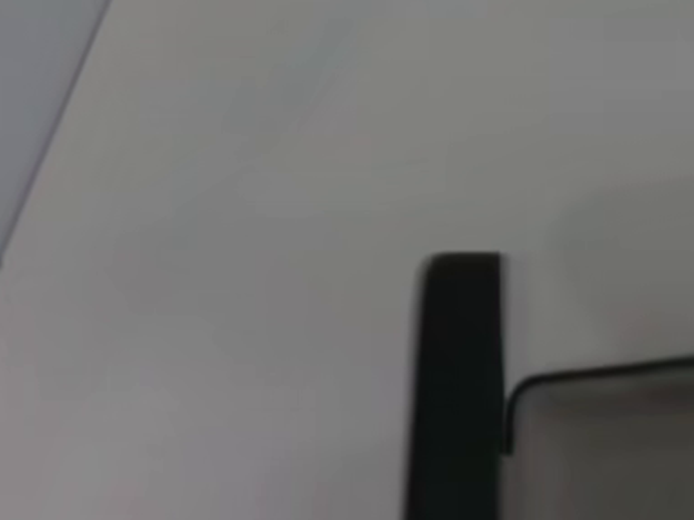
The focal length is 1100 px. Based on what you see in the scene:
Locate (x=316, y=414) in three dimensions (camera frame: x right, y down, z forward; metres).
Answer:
(-0.008, 0.042, 0.301)

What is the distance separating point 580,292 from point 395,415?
5.7 centimetres

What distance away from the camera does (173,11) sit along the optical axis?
16.49 inches

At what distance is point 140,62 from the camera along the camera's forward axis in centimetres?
41.3

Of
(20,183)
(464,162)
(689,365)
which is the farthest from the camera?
(20,183)

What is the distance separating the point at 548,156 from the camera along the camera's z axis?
306 mm

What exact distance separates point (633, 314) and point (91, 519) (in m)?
0.163

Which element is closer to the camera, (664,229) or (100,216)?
(664,229)

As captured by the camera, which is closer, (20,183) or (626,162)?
(626,162)

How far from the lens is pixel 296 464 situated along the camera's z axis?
11.68 inches

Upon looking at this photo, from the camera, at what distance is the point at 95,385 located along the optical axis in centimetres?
34.5

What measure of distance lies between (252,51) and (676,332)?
18.9 cm

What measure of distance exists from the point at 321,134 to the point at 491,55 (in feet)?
0.195

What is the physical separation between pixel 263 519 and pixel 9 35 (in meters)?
0.203

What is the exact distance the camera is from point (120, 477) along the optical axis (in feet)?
1.056

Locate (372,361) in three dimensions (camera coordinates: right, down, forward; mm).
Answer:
(7, 28, 301)

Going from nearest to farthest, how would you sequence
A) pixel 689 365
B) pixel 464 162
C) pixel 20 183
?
pixel 689 365 → pixel 464 162 → pixel 20 183

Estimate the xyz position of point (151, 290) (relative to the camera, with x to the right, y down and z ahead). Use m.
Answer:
(-0.062, 0.010, 0.353)

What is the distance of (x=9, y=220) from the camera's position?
393mm

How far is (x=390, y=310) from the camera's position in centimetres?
30.6

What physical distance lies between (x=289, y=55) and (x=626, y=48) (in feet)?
0.391

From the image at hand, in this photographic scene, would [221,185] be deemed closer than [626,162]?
No

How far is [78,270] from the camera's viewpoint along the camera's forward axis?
0.373 meters
